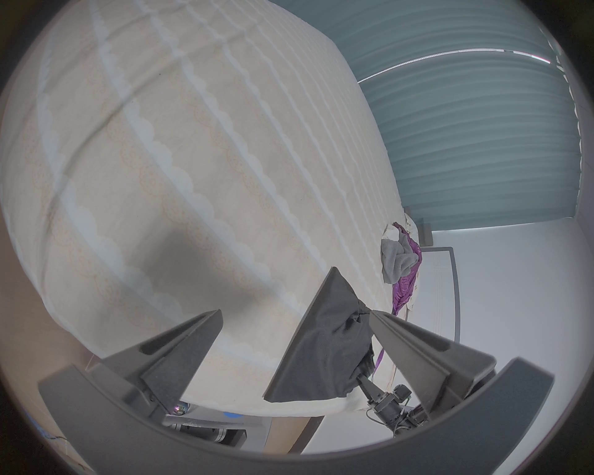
[request] Give me the range from the camera to the spot at pixel <229, 338>. (Unit: inches)
[reply] The depth of the spot at pixel <229, 338> is 5.1 inches.
[request] Distance to the spot at pixel <399, 290> exceeds distance to the spot at pixel <187, 286> by how much? (Unit: inches)
[reply] The range offset of the spot at pixel <399, 290> beyond the spot at pixel <187, 286> is 21.9 inches.
[request] Pick the nearer of the spot at pixel <207, 183> and the spot at pixel <380, 238>.
[reply] Comparing the spot at pixel <207, 183> and the spot at pixel <380, 238>, the smaller distance from the camera belongs to the spot at pixel <207, 183>.
[request] Find the distance between the spot at pixel <302, 174> and the camera. (Unit: inches)
[reply] The camera is separated from the spot at pixel <302, 174> by 8.9 inches.
[request] How far back from the lens is the spot at pixel <426, 239>? (Unit: inches)
[reply] Relative to the camera, the spot at pixel <426, 239> sits at a depth of 56.5 inches.
